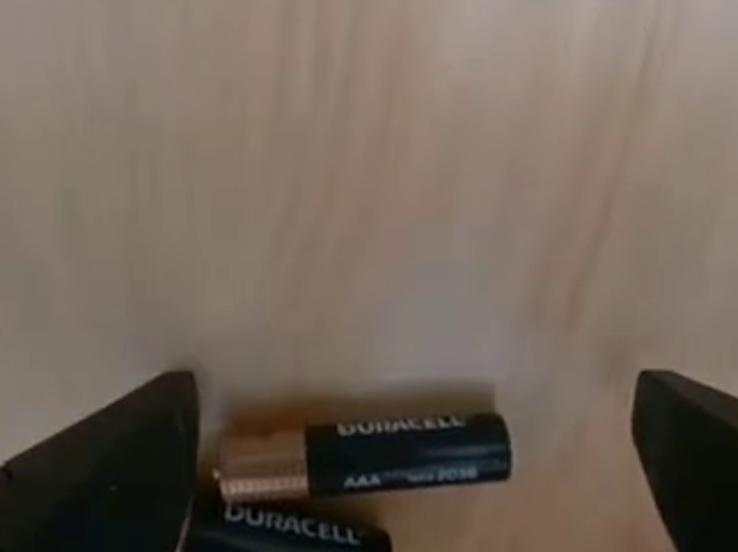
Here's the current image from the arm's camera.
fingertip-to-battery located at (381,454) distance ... 0.4 inches
